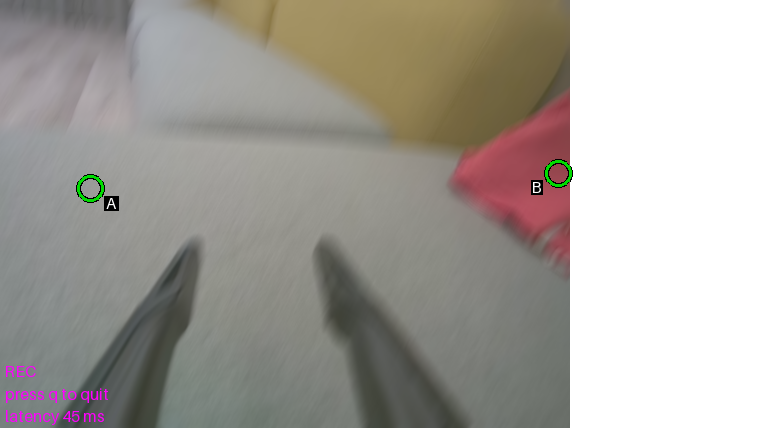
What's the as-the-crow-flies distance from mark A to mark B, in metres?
0.448 meters
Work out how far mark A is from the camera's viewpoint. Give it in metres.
0.207 meters
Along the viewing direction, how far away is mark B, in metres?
0.319 meters
